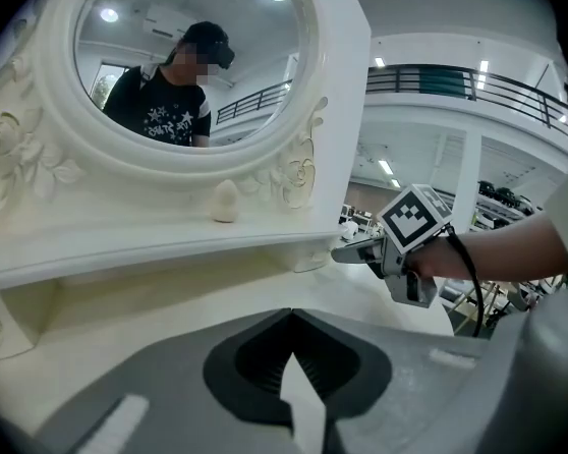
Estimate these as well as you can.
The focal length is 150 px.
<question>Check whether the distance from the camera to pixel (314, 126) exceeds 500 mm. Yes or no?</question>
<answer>No</answer>
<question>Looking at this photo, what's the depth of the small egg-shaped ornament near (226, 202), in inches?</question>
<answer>7.9</answer>
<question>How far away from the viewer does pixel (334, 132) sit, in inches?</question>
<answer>17.3</answer>
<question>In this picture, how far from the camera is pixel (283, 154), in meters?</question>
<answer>0.303</answer>
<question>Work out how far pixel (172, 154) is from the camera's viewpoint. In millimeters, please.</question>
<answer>162</answer>
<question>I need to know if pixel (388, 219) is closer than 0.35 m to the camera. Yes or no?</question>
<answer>Yes</answer>
